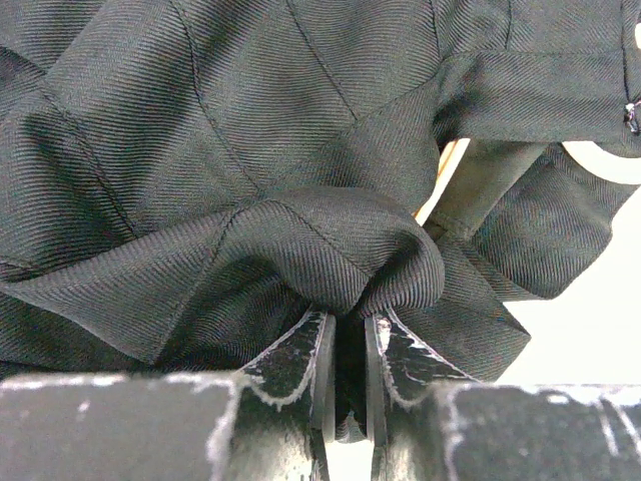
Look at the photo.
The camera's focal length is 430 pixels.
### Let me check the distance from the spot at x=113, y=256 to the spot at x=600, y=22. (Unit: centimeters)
19.6 centimeters

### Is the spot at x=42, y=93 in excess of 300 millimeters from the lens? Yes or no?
no

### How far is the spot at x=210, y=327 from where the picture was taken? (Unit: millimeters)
143 millimeters

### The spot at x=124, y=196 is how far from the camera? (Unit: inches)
5.8 inches

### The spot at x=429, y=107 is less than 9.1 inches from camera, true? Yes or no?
yes

